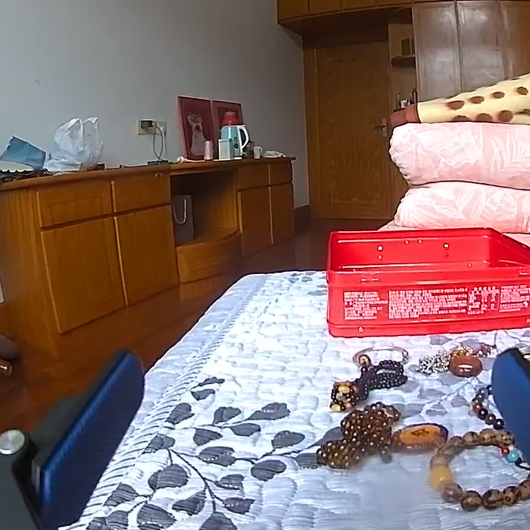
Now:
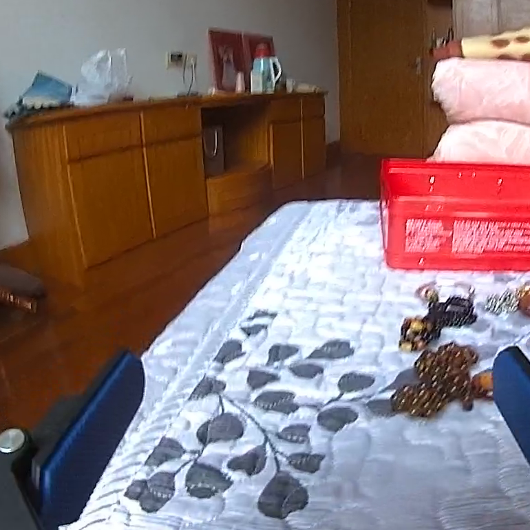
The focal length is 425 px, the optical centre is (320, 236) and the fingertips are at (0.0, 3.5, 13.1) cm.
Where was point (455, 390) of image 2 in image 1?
[373, 445]
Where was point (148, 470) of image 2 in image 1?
[106, 509]
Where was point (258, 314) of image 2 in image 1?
[208, 381]
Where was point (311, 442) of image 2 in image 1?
[244, 489]
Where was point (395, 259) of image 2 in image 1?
[336, 327]
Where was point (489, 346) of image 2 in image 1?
[415, 405]
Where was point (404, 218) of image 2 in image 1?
[342, 290]
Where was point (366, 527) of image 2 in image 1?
out of view
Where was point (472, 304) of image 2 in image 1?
[403, 367]
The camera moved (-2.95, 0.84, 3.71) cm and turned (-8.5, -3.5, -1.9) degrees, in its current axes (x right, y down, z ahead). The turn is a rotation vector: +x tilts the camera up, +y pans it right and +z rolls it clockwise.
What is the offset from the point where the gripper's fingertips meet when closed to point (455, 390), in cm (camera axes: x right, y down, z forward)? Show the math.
Match in image 1: (373, 445)
Lens distortion: too large to triangulate
Depth ≈ 21.8 cm
Right of the camera ≈ 7.6 cm
Down from the camera ≈ 8.6 cm
From the fingertips = (right, down, depth) - fingertips = (7.6, 8.6, 21.8) - (0.0, 3.5, 13.1) = (7.6, 5.1, 8.7) cm
Is that point where the fingertips would close? no
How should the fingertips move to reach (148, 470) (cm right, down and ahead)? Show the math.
Match in image 1: (106, 509)
Lens distortion: too large to triangulate
Depth ≈ 16.7 cm
Right of the camera ≈ -8.1 cm
Down from the camera ≈ 11.1 cm
From the fingertips = (right, down, depth) - fingertips = (-8.1, 11.1, 16.7) - (0.0, 3.5, 13.1) = (-8.1, 7.6, 3.6) cm
Is that point where the fingertips would close? no
